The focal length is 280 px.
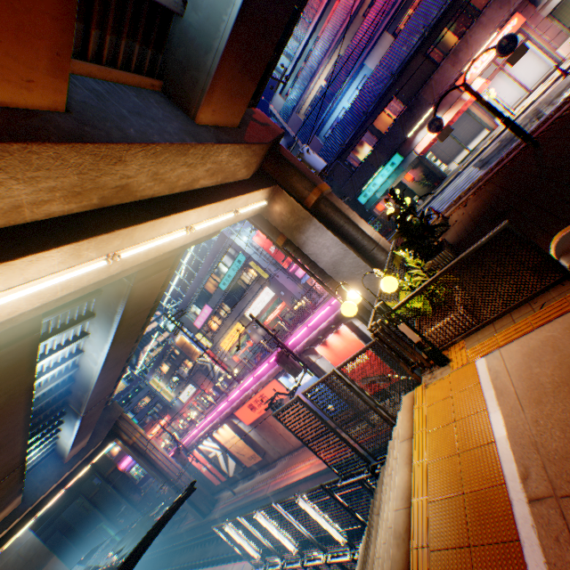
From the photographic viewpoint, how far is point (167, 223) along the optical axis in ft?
22.8

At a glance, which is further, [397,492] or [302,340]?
[302,340]

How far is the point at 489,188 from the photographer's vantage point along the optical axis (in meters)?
10.2

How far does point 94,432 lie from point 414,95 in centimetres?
3936

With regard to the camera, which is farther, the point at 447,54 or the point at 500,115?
the point at 447,54

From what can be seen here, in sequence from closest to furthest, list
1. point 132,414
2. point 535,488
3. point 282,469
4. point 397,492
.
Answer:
1. point 535,488
2. point 397,492
3. point 282,469
4. point 132,414

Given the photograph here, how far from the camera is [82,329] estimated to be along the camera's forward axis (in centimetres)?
1409

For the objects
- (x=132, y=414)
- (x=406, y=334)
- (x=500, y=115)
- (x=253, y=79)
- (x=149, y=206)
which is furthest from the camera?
(x=132, y=414)

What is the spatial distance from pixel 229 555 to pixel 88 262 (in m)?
26.9

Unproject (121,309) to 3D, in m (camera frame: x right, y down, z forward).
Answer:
(-7.08, 1.06, 12.34)

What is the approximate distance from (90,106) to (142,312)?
10.8m

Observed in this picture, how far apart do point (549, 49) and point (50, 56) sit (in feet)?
81.1

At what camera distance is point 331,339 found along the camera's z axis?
16516 millimetres

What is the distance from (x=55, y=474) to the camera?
24.7 metres

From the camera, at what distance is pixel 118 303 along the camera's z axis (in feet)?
40.1

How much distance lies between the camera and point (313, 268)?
43.4ft

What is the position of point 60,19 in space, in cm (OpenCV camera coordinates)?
(-306, -361, 387)

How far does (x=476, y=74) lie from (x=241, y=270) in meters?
24.7

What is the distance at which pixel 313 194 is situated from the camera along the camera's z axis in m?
11.8

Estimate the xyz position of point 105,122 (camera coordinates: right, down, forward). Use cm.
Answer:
(-325, -295, 516)

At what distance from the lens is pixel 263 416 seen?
75.8 ft

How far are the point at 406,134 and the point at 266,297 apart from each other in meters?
20.0

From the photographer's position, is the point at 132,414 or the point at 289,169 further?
the point at 132,414
